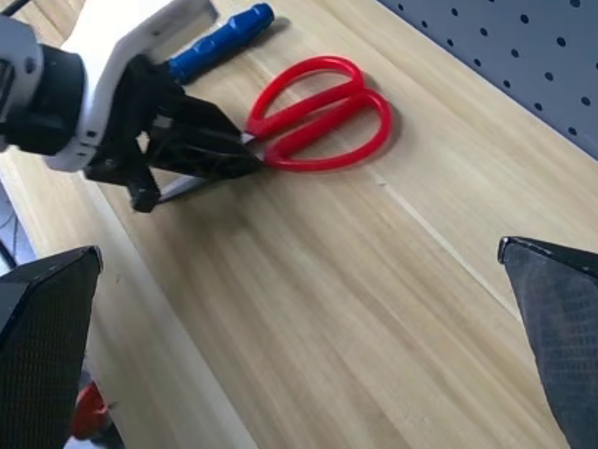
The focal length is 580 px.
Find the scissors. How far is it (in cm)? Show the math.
Pixel: (294, 127)
Endpoints: (265, 166), (364, 81)
Span in pixels = sqrt((364 - 265)^2 + (166 - 81)^2) = 130 px
True span: about 8.5 cm
Distance from the camera = focal length * true span / span in pixels = 580 * 8.5 / 130 = 37.9 cm
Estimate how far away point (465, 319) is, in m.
0.29
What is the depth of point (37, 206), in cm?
38.2
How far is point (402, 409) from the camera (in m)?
0.27
